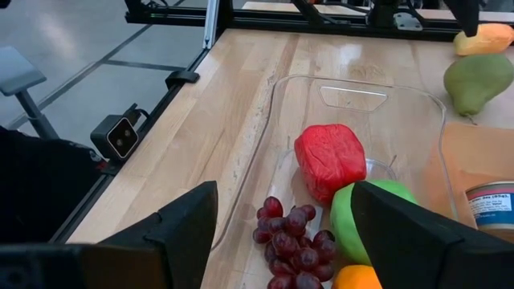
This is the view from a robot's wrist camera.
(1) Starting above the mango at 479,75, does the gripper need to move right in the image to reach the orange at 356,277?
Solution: no
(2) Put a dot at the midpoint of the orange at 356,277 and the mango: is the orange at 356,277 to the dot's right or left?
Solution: left
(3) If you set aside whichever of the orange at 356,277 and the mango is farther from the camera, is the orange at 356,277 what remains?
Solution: yes
